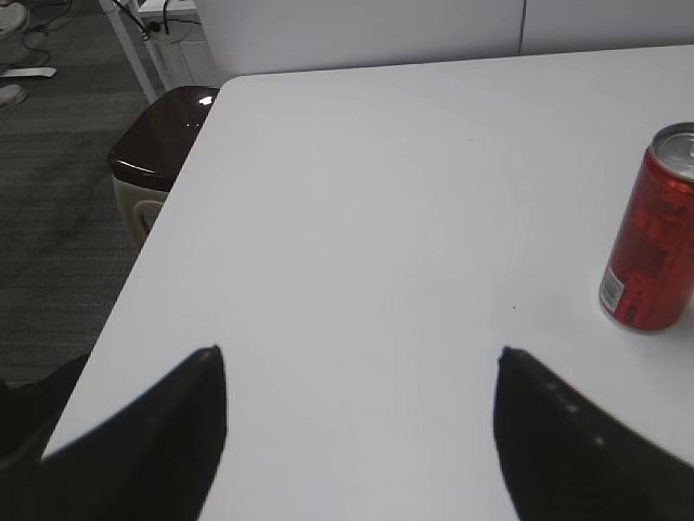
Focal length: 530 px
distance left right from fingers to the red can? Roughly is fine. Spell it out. Right by seven inches.
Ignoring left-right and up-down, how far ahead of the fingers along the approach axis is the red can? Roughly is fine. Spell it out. Eight inches.
